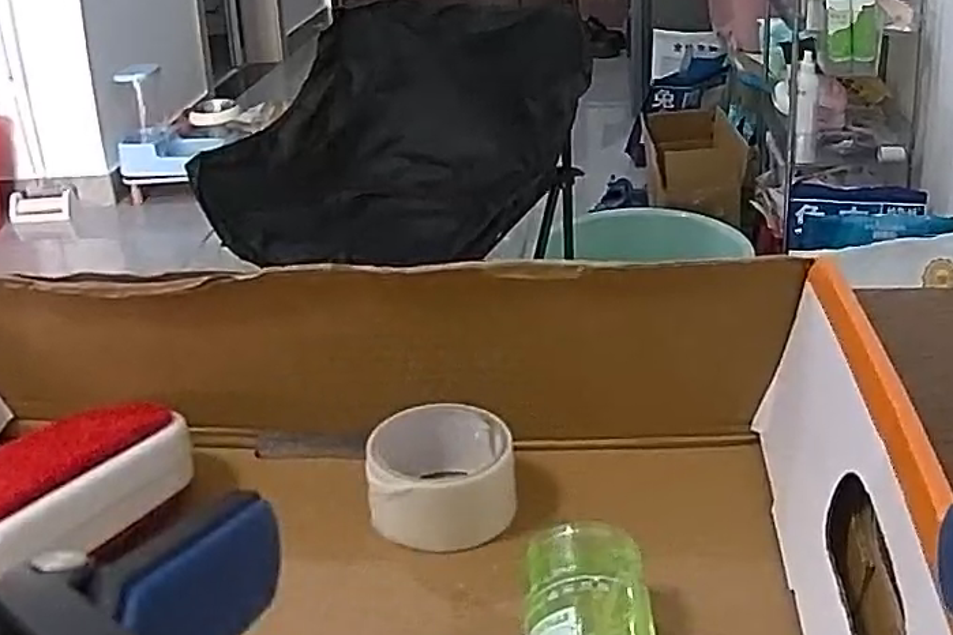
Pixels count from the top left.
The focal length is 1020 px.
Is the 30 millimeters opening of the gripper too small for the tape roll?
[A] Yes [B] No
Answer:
[A] Yes
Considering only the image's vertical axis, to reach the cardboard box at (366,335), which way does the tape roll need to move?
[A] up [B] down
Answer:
[A] up
